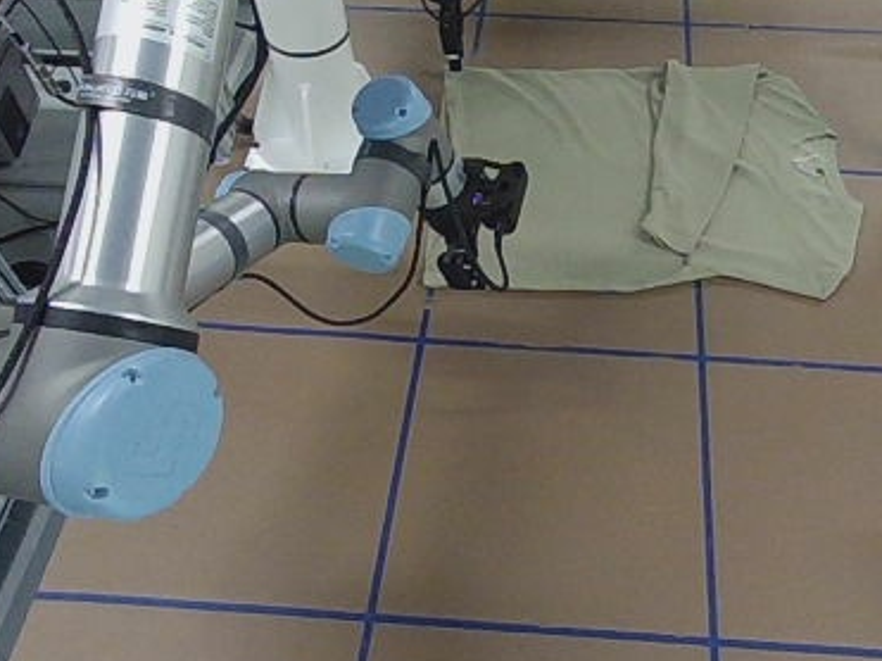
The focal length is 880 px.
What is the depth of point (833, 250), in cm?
135.2
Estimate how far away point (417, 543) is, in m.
1.079
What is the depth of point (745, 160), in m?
1.465
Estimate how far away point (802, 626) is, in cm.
101.8
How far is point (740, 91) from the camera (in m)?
1.567
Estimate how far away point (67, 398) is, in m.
0.537
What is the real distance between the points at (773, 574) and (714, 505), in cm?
11.1
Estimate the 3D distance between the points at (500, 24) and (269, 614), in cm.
119.2
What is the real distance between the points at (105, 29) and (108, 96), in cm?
5.0
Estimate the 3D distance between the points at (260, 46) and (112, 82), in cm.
81.4
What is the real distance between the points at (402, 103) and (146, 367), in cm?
44.1
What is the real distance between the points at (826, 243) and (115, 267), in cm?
107.9
